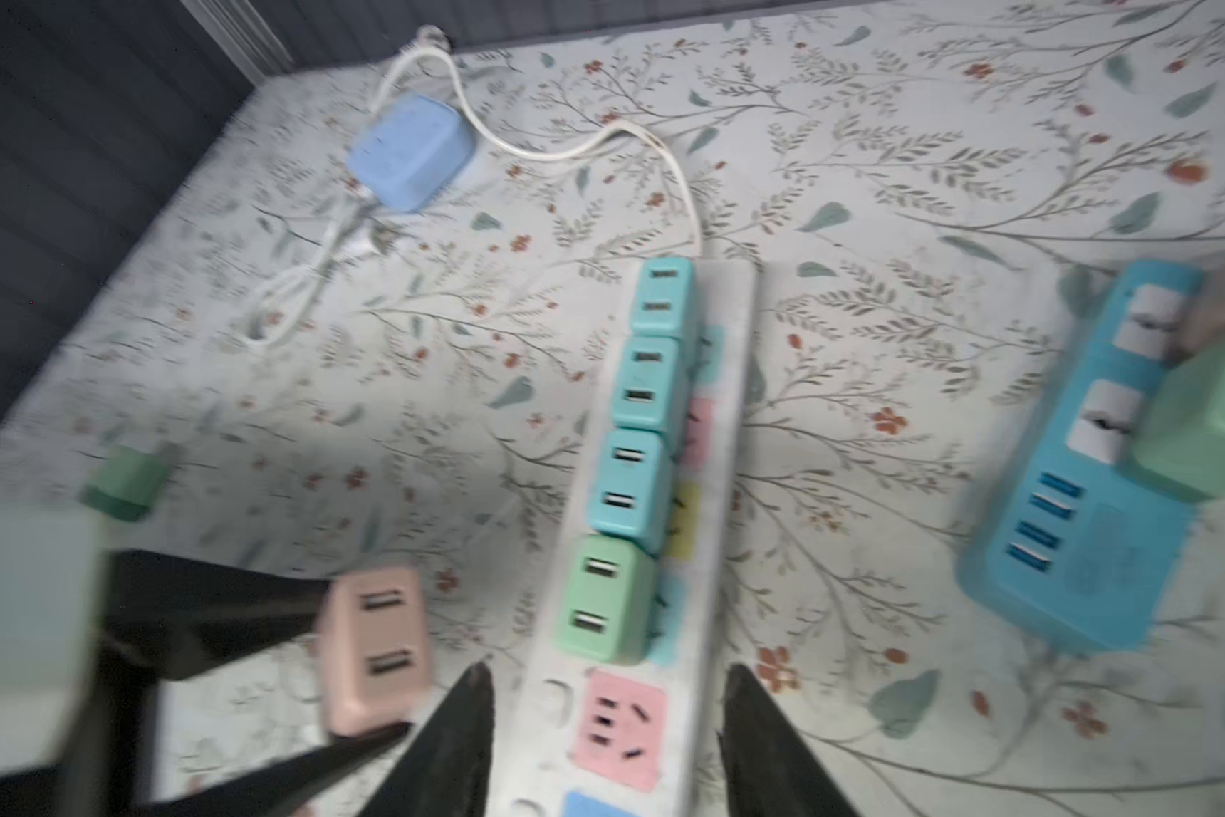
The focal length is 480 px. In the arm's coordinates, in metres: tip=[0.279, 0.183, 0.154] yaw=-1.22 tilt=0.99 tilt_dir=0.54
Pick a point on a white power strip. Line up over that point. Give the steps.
White power strip: pixel (535, 776)
Where the gripper would land: (682, 689)
Error right in the image ≈ -0.063 m
Error up in the image ≈ -0.029 m
Image right, in the arm's axes = (cos(yaw), sin(yaw)) = (cos(-1.22), sin(-1.22)) = (0.344, -0.939)
Image up, in the arm's axes = (-sin(yaw), cos(yaw)) = (0.939, 0.344)
Move = error right · image right + error up · image up = -0.063 · (0.344, -0.939) + (-0.029) · (0.939, 0.344) = (-0.049, 0.049) m
Goal = tip + move = (0.279, 0.183) + (-0.049, 0.049) = (0.230, 0.232) m
Length of the move = √((-0.049)² + 0.049²) = 0.069 m
Lined up before the move (within 0.02 m)? 0.069 ≥ 0.02, so no
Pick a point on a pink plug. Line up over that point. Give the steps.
Pink plug: pixel (374, 630)
Where the gripper would land: (682, 689)
Error right in the image ≈ -0.081 m
Error up in the image ≈ 0.015 m
Image right, in the arm's axes = (cos(yaw), sin(yaw)) = (cos(-1.22), sin(-1.22)) = (0.344, -0.939)
Image up, in the arm's axes = (-sin(yaw), cos(yaw)) = (0.939, 0.344)
Move = error right · image right + error up · image up = -0.081 · (0.344, -0.939) + 0.015 · (0.939, 0.344) = (-0.014, 0.081) m
Goal = tip + move = (0.279, 0.183) + (-0.014, 0.081) = (0.265, 0.264) m
Length of the move = √((-0.014)² + 0.081²) = 0.082 m
Lined up before the move (within 0.02 m)? 0.082 ≥ 0.02, so no
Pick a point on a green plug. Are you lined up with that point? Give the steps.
Green plug: pixel (122, 488)
Where the gripper would land: (682, 689)
Error right in the image ≈ -0.403 m
Error up in the image ≈ 0.123 m
Image right, in the arm's axes = (cos(yaw), sin(yaw)) = (cos(-1.22), sin(-1.22)) = (0.344, -0.939)
Image up, in the arm's axes = (-sin(yaw), cos(yaw)) = (0.939, 0.344)
Move = error right · image right + error up · image up = -0.403 · (0.344, -0.939) + 0.123 · (0.939, 0.344) = (-0.023, 0.421) m
Goal = tip + move = (0.279, 0.183) + (-0.023, 0.421) = (0.256, 0.604) m
Length of the move = √((-0.023)² + 0.421²) = 0.422 m
Lined up (within 0.02 m)? 0.422 ≥ 0.02, so no
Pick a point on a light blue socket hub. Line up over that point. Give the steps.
Light blue socket hub: pixel (407, 155)
Where the gripper would land: (682, 689)
Error right in the image ≈ -0.204 m
Error up in the image ≈ 0.378 m
Image right, in the arm's axes = (cos(yaw), sin(yaw)) = (cos(-1.22), sin(-1.22)) = (0.344, -0.939)
Image up, in the arm's axes = (-sin(yaw), cos(yaw)) = (0.939, 0.344)
Move = error right · image right + error up · image up = -0.204 · (0.344, -0.939) + 0.378 · (0.939, 0.344) = (0.285, 0.322) m
Goal = tip + move = (0.279, 0.183) + (0.285, 0.322) = (0.564, 0.505) m
Length of the move = √(0.285² + 0.322²) = 0.430 m
Lined up before the move (within 0.02 m)? 0.430 ≥ 0.02, so no
